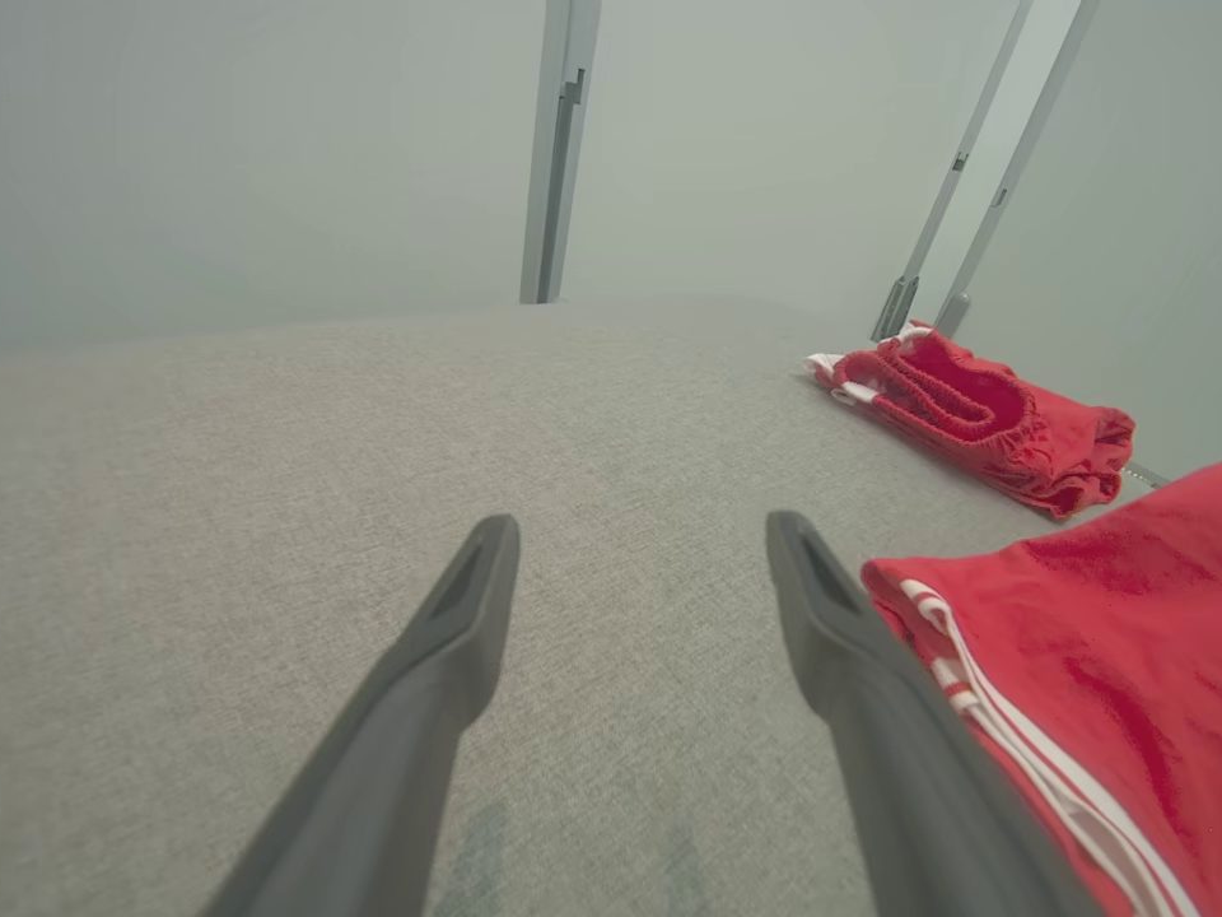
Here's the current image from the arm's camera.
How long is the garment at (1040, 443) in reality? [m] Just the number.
0.168
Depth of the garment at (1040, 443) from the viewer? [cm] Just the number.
34.6
